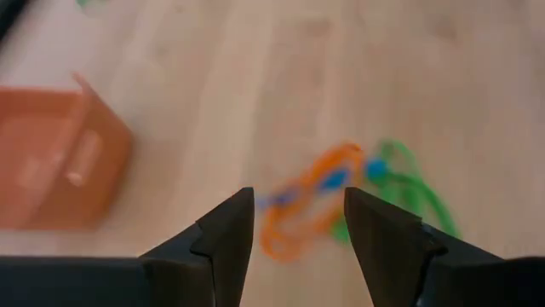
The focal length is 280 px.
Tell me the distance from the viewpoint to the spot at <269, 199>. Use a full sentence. From where the picture was taken, the spot at <269, 199> is about 17.9 cm away.
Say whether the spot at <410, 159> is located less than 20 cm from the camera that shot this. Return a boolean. true
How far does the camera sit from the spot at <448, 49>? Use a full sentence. The depth at the spot at <448, 49> is 19.9 cm.
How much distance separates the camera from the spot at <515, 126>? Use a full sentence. The range from the camera to the spot at <515, 126> is 16.9 cm.
